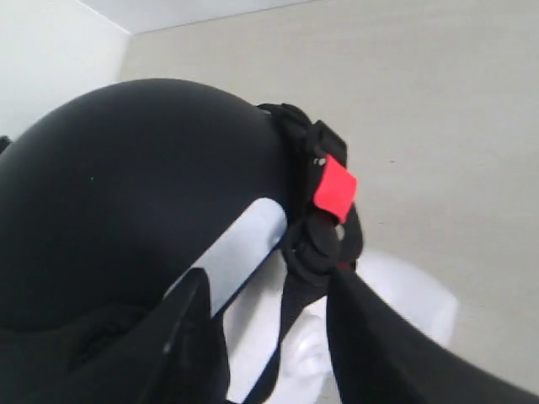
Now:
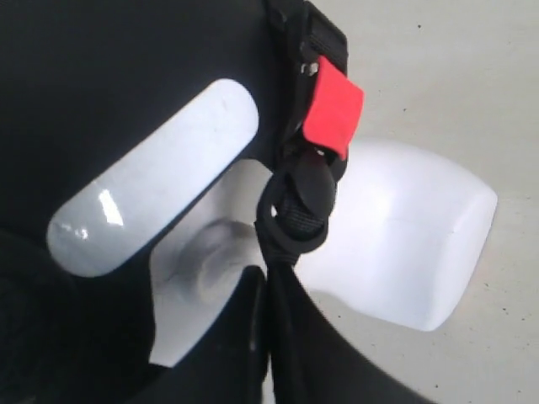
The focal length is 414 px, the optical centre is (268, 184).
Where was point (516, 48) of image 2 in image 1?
[468, 192]
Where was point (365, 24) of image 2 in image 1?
[352, 153]
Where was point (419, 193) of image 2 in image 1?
[404, 296]
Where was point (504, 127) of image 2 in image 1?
[460, 249]
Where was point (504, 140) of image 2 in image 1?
[461, 258]
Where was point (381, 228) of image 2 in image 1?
hidden
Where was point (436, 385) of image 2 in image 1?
out of view
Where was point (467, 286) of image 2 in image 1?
hidden
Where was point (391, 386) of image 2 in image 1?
on the gripper
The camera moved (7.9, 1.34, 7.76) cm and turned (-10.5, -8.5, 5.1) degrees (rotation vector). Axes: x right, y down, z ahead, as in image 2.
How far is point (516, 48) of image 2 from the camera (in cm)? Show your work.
Match in image 1: (468, 192)
Lens distortion: small
Corrected for the turn = (468, 192) rotated by (10.5, 8.5, -5.1) degrees = (551, 90)
Disparity in y = 90 - 48 = 42 px
Pixels from centre = 90 - 184 = -94 px
Depth = (focal length × move down - pixels from centre × move ahead) / disparity = (414 × 1.34 - (-94) × 7.76) / 42 = (554.76 - (-729.44)) / 42 = 1284.2 / 42 = 30.6 cm
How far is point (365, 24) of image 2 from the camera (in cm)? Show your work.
Match in image 1: (352, 153)
Lens distortion: small
Corrected for the turn = (352, 153) rotated by (10.5, 8.5, -5.1) degrees = (416, 61)
Disparity in x = 416 - 365 = 51 px
Pixels from centre = 416 - 268 = 148 px
Depth = (focal length × move right - pixels from centre × move ahead) / disparity = (414 × 7.9 - 148 × 7.76) / 51 = (3270.6 - 1148.48) / 51 = 2122.12 / 51 = 41.6 cm
